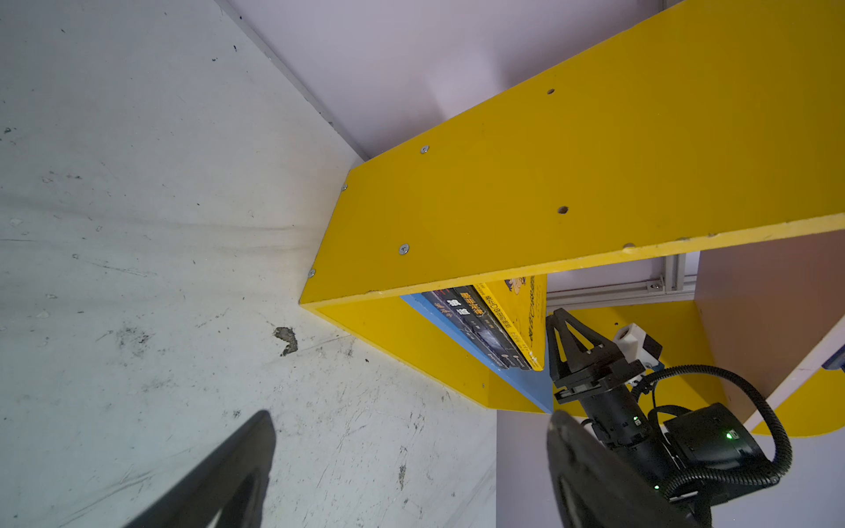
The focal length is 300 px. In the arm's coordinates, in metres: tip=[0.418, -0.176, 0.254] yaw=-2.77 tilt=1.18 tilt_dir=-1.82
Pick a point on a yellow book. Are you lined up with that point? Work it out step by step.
Yellow book: pixel (515, 298)
Going straight down, the gripper lands at: (153, 408)
Offset right in the picture ≈ 0.222 m
Offset up in the picture ≈ 0.094 m
Picture right, in the arm's axes = (cos(yaw), sin(yaw)) = (cos(-2.77), sin(-2.77)) = (-0.932, -0.363)
Picture up, in the arm's axes = (-sin(yaw), cos(yaw)) = (0.363, -0.932)
Move = offset right × picture right + offset up × picture up = 0.222 × (-0.932, -0.363) + 0.094 × (0.363, -0.932) = (-0.173, -0.168) m
Goal = tip + move = (0.418, -0.176) + (-0.173, -0.168) = (0.245, -0.344) m
Distance to move = √((-0.173)² + (-0.168)²) = 0.241 m
Lined up (within 0.02 m)? 0.241 ≥ 0.02, so no
